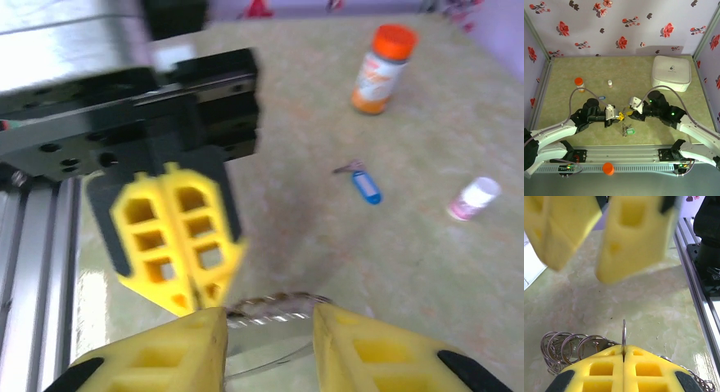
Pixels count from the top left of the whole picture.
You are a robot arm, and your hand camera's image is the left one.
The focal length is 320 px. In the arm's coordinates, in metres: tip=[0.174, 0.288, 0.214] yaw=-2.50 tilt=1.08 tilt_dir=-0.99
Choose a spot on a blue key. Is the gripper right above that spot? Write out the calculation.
Blue key: pixel (364, 184)
Going straight down, the gripper lands at: (241, 390)
Gap right in the image ≈ 0.140 m
Gap up in the image ≈ 0.214 m
Image right, in the arm's axes = (cos(yaw), sin(yaw)) = (cos(-2.50), sin(-2.50)) = (-0.801, -0.598)
Image up, in the arm's axes = (-sin(yaw), cos(yaw)) = (0.598, -0.801)
Move = gap right × image right + gap up × image up = 0.140 × (-0.801, -0.598) + 0.214 × (0.598, -0.801) = (0.016, -0.255) m
New position = tip + move = (0.174, 0.288) + (0.016, -0.255) = (0.190, 0.033) m
Distance to move = √(0.016² + (-0.255)²) = 0.256 m
Lined up (within 0.02 m)? 0.256 ≥ 0.02, so no
